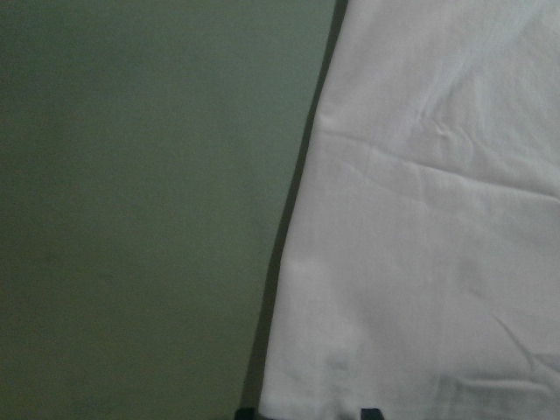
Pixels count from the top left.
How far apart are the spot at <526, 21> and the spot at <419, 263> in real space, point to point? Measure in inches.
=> Best guess: 5.6 in.
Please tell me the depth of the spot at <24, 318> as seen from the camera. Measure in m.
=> 0.151 m.
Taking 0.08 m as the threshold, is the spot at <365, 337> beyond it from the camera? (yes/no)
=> yes
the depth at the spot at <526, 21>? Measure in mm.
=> Estimated at 210 mm.
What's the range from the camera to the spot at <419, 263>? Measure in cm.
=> That's 18.3 cm.
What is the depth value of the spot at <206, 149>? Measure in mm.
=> The depth is 172 mm.
